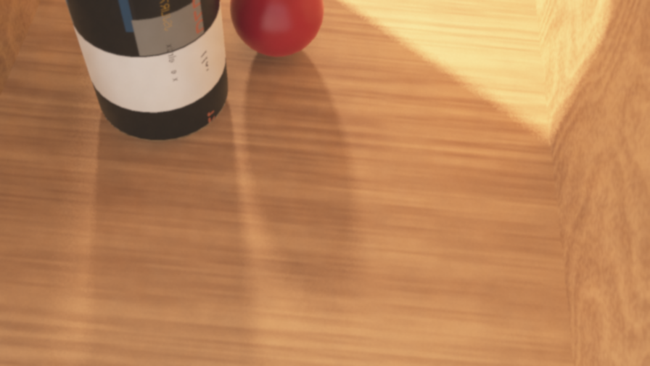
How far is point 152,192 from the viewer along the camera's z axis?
0.283m

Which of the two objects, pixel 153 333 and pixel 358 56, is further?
pixel 358 56

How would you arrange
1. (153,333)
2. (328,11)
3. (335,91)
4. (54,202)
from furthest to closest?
(328,11), (335,91), (54,202), (153,333)

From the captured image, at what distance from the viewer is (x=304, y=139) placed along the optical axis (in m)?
0.300

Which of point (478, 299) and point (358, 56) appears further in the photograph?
point (358, 56)

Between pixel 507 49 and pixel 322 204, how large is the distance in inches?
4.70

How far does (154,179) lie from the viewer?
28.6 centimetres

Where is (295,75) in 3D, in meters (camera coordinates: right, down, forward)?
(-0.013, -0.047, 0.319)

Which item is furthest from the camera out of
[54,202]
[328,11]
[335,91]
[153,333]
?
[328,11]

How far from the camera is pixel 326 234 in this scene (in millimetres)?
276

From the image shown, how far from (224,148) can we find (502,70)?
12.8 cm

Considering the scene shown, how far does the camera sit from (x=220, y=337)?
0.826 feet

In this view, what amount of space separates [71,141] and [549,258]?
19.1 centimetres

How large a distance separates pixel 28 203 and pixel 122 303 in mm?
57

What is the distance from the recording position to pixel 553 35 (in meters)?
0.315

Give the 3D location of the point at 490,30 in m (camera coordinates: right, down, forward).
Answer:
(0.076, -0.070, 0.339)

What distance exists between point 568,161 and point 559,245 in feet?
0.105

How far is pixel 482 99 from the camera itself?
316mm

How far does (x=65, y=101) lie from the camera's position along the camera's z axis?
30.5cm

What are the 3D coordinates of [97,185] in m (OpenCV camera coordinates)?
(-0.088, 0.001, 0.283)

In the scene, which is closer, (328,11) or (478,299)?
(478,299)

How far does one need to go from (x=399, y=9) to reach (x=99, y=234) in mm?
171

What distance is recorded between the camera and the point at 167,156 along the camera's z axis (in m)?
0.292
